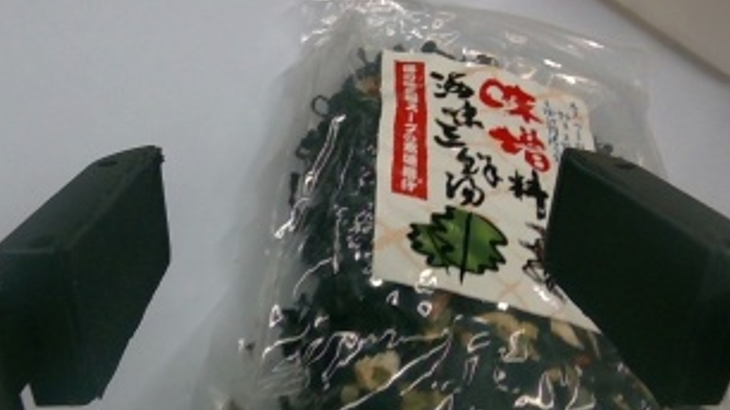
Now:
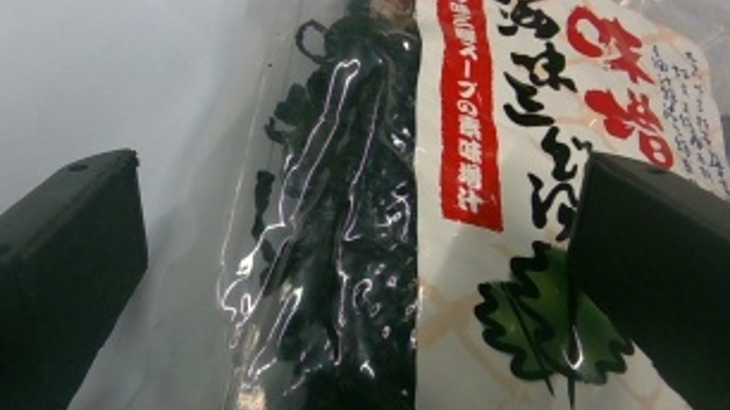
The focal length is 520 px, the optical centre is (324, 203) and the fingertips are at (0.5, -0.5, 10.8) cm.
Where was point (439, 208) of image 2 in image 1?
[389, 188]
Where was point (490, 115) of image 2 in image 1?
[424, 141]
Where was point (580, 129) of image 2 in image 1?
[484, 149]
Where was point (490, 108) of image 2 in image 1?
[424, 138]
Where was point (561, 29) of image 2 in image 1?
[476, 93]
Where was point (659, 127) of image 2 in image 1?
[542, 148]
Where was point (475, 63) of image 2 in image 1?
[416, 113]
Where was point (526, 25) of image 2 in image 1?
[452, 91]
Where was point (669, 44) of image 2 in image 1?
[557, 98]
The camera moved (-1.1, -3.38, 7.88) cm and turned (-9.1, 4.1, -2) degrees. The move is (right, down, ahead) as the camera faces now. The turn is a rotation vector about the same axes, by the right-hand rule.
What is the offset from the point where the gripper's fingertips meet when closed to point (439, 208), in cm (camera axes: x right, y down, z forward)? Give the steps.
Same point in image 1: (389, 188)
Lens distortion: small
Without the rotation = (389, 188) rotated by (9.1, -4.1, 2) degrees = (354, 106)
Parallax in y = 106 - 208 = -102 px
Pixels from centre = 106 - 203 = -97 px
Depth = (focal length * move down - pixels from centre * move ahead) / parallax = (520 * (-3.38) - (-97) * 7.88) / (-102) = (-1757.6 - (-764.36)) / (-102) = -993.24 / (-102) = 9.7 cm
Right of the camera = (x - centre x) * depth / focal length = (439 - 324) * 9.7 / 520 = 2.1 cm
Down from the camera = (y - centre y) * depth / focal length = (208 - 203) * 9.7 / 520 = 0.1 cm
Offset = (right, down, depth) - fingertips = (2.1, 0.1, 9.7) - (0.5, -0.5, 10.8) = (1.6, 0.6, -1.1) cm
Would closing now pinch that exact spot? yes
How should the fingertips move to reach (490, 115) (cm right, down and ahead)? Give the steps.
Same point in image 1: (424, 141)
Lens distortion: small
Without the rotation = (424, 141) rotated by (9.1, -4.1, 2) degrees = (392, 59)
Parallax in x = 392 - 490 = -98 px
Pixels from centre = 392 - 324 = 68 px
Depth = (focal length * move right - pixels from centre * move ahead) / parallax = (520 * (-1.1) - 68 * 7.88) / (-98) = (-572 - 535.84) / (-98) = -1107.84 / (-98) = 11.3 cm
Right of the camera = (x - centre x) * depth / focal length = (490 - 324) * 11.3 / 520 = 3.6 cm
Down from the camera = (y - centre y) * depth / focal length = (115 - 203) * 11.3 / 520 = -1.9 cm
Offset = (right, down, depth) - fingertips = (3.6, -1.9, 11.3) - (0.5, -0.5, 10.8) = (3.1, -1.4, 0.5) cm
Would closing now pinch that exact spot? maybe
